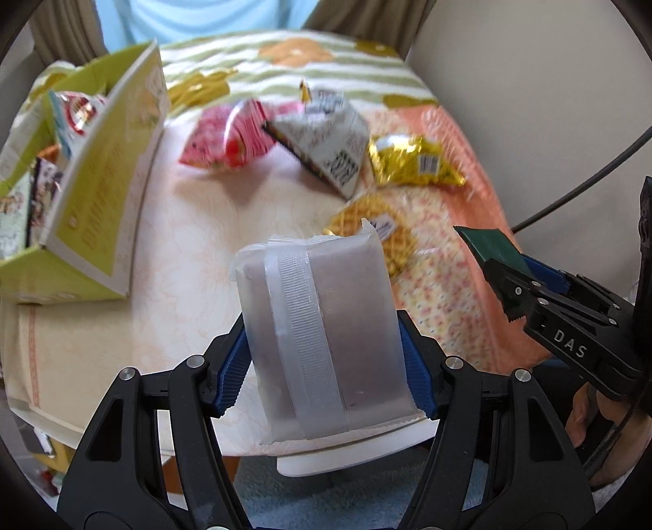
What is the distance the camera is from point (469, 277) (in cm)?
26.5

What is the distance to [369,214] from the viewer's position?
249 mm

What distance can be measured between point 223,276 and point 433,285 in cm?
21.7

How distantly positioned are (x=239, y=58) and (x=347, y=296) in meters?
0.99

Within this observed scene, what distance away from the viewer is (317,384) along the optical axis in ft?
0.30

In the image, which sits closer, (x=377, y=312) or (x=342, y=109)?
(x=377, y=312)

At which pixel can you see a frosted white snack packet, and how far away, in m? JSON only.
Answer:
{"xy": [321, 334], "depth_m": 0.096}

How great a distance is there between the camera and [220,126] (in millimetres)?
201

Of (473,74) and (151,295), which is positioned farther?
(473,74)

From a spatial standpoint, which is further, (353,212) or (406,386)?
(353,212)

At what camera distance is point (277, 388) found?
0.09 meters

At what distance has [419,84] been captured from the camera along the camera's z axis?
2.578 ft

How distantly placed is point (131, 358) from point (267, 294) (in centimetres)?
19.8

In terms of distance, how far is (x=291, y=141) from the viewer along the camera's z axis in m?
0.23

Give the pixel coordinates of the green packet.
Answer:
(489, 244)

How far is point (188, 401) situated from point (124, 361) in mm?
203

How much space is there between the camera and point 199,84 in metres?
0.61

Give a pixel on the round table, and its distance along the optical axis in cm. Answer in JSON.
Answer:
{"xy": [359, 460], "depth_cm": 16.6}

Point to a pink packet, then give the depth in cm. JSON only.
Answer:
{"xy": [224, 138], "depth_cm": 19.3}

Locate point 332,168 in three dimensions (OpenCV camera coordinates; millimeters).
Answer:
(7, -84, 249)

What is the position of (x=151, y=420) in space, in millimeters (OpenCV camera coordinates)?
(-61, 59, 56)

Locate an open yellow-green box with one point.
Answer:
(102, 195)
